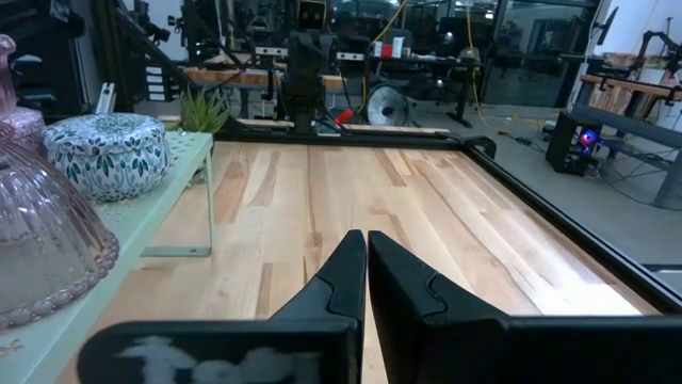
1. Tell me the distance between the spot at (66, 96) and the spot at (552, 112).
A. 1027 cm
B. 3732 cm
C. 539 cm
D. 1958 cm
C
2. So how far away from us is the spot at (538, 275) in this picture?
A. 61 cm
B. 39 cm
B
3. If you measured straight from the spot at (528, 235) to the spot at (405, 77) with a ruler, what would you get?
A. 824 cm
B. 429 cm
B
